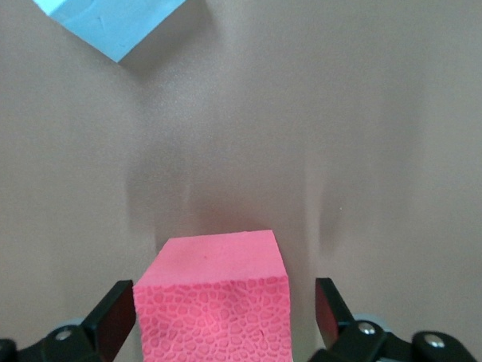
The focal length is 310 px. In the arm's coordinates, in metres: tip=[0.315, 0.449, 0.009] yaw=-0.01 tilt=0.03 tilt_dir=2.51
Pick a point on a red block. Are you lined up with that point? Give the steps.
Red block: at (216, 302)
Spot straight below the gripper: (225, 284)
Error right in the image ≈ 0.001 m
Error up in the image ≈ 0.016 m, after correcting for the viewing angle (in raw pixels, the point is below the landing spot)
Image right, in the arm's axes = (cos(yaw), sin(yaw)) = (cos(-0.01), sin(-0.01)) = (1.000, -0.010)
Image up, in the arm's axes = (-sin(yaw), cos(yaw)) = (0.010, 1.000)
Move = error right × image right + error up × image up = 0.001 × (1.000, -0.010) + 0.016 × (0.010, 1.000) = (0.001, 0.016) m
Target = tip + move = (0.315, 0.449) + (0.001, 0.016) = (0.316, 0.465) m
Length of the move = √(0.001² + 0.016²) = 0.016 m
Lined up (within 0.02 m)? 0.016 < 0.02, so yes
